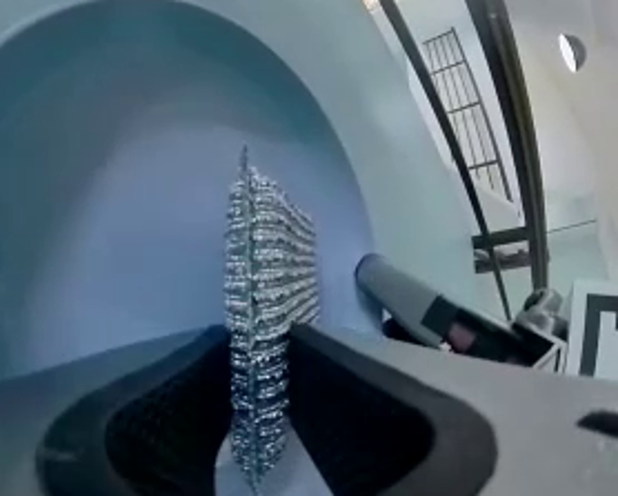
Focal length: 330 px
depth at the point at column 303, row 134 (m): 0.210
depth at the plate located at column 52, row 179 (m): 0.091
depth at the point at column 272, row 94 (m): 0.181
